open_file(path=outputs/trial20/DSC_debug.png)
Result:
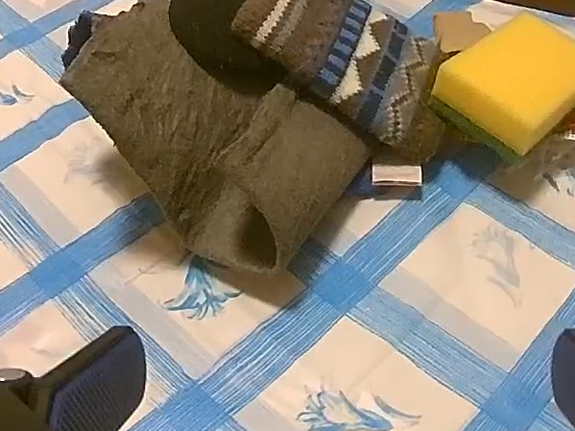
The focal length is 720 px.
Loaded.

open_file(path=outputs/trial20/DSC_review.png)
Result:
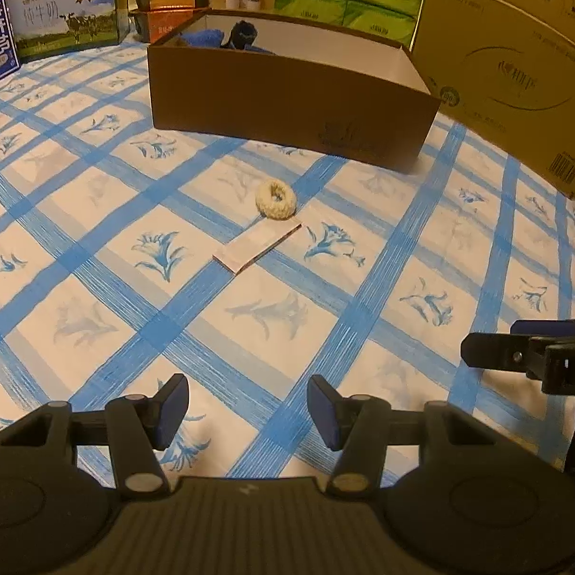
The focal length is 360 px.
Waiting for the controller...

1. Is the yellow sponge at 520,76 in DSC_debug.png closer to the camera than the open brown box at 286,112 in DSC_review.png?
no
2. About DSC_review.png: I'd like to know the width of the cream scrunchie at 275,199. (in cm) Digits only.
4.1
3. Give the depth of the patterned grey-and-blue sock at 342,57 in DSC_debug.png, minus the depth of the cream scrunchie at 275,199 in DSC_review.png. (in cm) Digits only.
7.2
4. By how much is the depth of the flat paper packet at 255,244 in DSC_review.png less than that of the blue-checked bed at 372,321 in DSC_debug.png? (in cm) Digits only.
6.4
